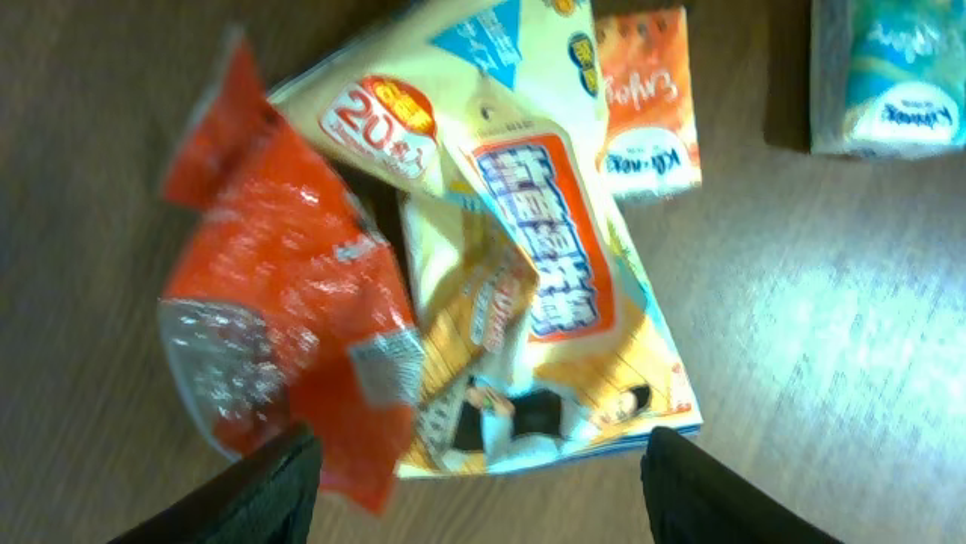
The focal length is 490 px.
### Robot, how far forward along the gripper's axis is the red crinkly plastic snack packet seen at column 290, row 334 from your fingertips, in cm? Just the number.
6.9

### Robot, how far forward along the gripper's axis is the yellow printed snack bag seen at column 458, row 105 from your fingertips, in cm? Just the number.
11.1

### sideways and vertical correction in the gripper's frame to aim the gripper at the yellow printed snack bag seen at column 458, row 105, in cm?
left by 0.8, up by 5.2

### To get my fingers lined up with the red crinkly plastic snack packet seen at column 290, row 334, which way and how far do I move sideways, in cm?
left by 6.4

